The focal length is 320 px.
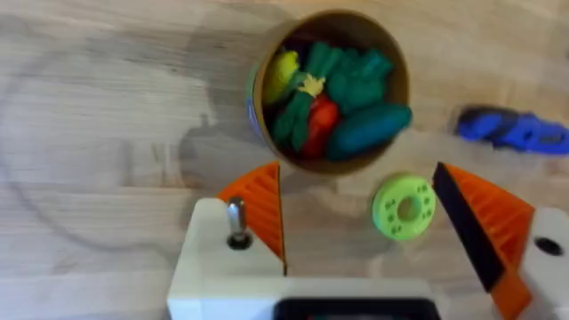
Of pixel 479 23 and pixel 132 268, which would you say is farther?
pixel 479 23

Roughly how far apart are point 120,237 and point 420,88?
0.39 metres

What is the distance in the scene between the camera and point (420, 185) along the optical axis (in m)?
0.41

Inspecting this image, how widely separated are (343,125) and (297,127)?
42mm

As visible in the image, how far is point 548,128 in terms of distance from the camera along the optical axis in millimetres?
444

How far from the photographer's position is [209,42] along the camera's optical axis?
12.32 inches

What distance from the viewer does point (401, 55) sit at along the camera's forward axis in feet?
0.90

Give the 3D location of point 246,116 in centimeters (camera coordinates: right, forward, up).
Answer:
(-3.7, 34.0, 5.0)

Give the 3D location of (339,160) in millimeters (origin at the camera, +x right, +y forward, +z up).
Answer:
(53, 302, 3)

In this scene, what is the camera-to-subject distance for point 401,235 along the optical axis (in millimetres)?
420

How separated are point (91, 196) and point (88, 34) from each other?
14.6 centimetres

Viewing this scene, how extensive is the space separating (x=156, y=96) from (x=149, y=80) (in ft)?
0.05

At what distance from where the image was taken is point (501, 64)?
0.44 metres

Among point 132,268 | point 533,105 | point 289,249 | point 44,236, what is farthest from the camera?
point 533,105

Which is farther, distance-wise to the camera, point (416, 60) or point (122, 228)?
point (416, 60)

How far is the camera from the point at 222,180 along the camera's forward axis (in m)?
0.35

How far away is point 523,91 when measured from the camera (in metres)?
0.47

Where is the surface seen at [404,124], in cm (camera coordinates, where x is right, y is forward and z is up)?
(10.5, 28.0, 3.4)

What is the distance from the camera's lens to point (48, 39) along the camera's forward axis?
271 millimetres

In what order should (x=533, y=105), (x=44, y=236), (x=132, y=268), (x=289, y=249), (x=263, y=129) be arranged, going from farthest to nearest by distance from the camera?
1. (x=533, y=105)
2. (x=289, y=249)
3. (x=132, y=268)
4. (x=44, y=236)
5. (x=263, y=129)

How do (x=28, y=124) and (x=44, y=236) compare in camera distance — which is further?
(x=44, y=236)

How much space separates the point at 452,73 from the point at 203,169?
337 millimetres

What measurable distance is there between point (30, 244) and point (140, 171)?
117mm
